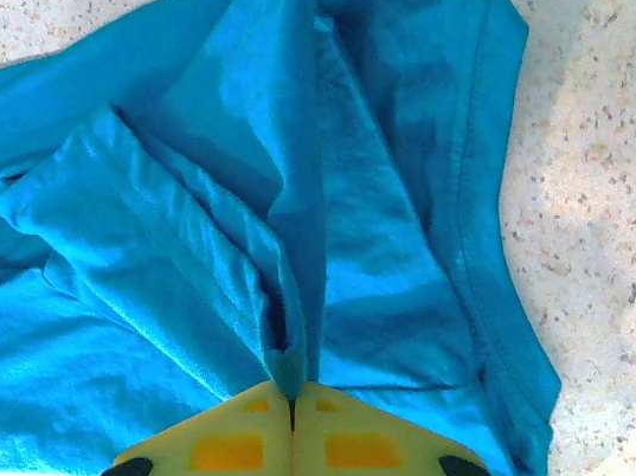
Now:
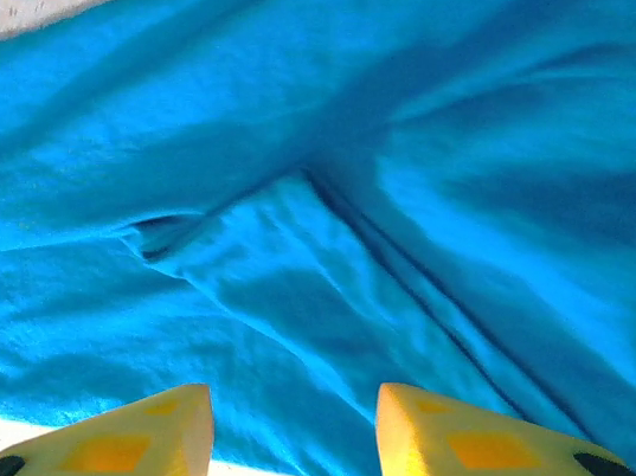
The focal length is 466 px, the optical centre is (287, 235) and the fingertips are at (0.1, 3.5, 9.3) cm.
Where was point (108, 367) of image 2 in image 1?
[22, 407]
